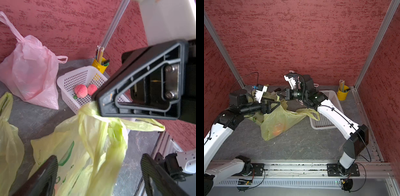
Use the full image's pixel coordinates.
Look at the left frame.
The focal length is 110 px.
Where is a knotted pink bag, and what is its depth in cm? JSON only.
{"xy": [30, 71], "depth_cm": 38.7}
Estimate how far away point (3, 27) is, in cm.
38.9
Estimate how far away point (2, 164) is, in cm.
28.2
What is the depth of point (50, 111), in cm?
46.2
